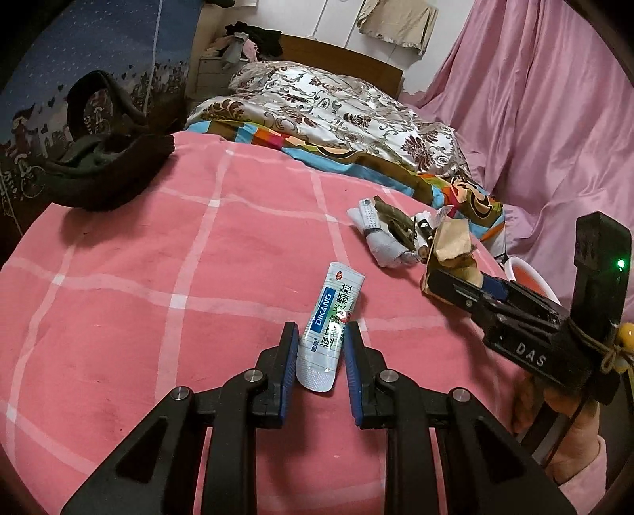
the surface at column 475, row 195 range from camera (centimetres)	71.0
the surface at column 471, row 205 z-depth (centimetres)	68.2
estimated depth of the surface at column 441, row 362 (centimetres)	13.7
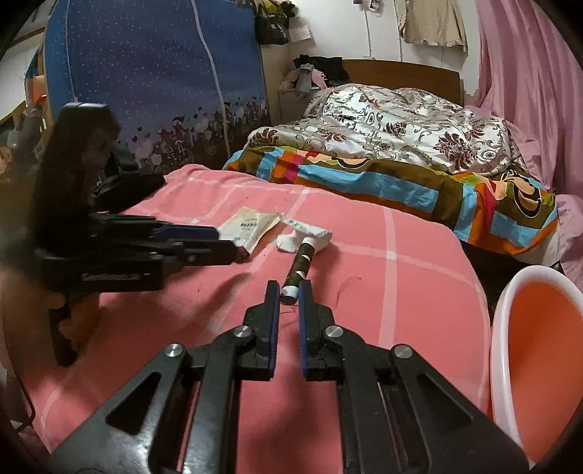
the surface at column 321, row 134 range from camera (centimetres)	74.6
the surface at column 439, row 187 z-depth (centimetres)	44.8
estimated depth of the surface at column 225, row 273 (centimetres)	17.3
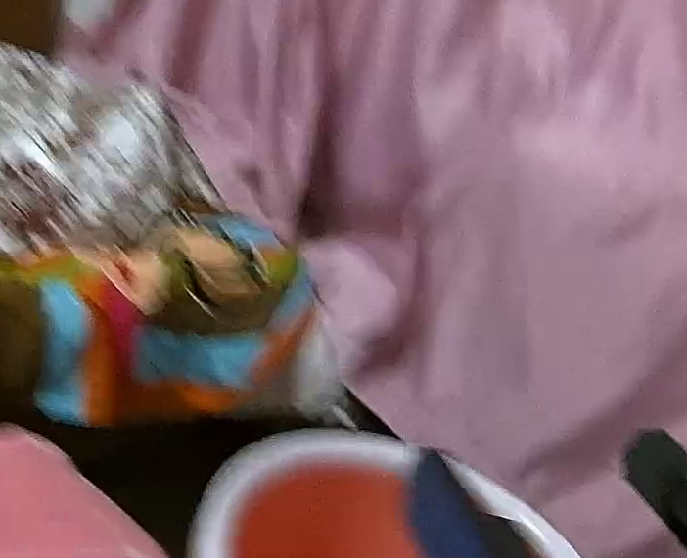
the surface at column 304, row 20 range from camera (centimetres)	115.9
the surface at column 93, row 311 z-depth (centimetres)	59.7
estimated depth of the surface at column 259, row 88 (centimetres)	121.9
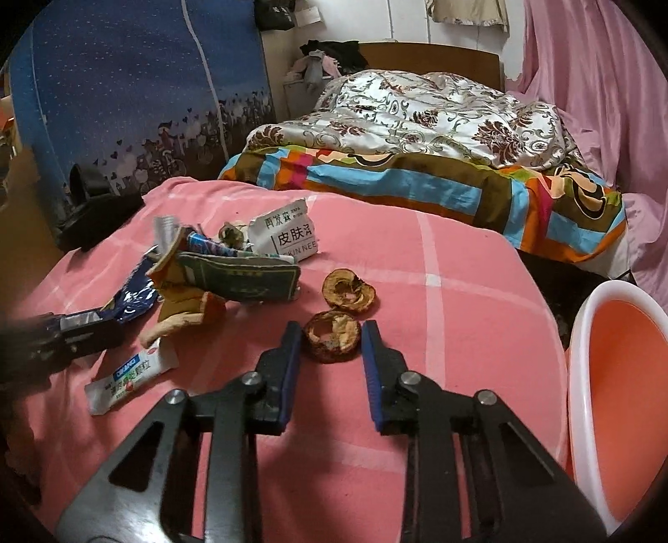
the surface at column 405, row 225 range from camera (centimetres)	19.3
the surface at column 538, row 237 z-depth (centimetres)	40.2
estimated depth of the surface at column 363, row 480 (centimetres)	7.1
